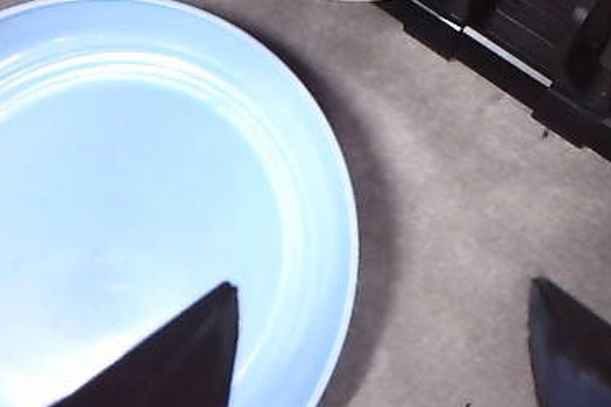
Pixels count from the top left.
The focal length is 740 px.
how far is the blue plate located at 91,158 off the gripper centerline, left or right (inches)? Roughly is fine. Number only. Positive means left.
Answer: +4
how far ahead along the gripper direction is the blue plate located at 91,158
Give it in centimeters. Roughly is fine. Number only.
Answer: 16
